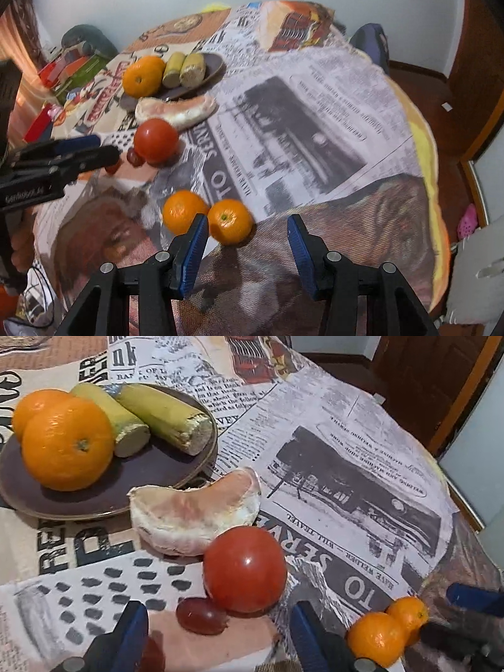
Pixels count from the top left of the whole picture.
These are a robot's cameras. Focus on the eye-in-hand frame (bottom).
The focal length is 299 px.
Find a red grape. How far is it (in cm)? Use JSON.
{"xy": [201, 615], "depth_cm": 15.2}
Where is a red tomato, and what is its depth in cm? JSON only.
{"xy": [245, 569], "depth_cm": 14.7}
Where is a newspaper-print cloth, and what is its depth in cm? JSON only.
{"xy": [340, 471], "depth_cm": 25.3}
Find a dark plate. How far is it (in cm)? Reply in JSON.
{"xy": [166, 468], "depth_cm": 22.5}
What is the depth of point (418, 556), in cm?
20.7
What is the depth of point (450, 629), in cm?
12.6
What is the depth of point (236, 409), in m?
0.286
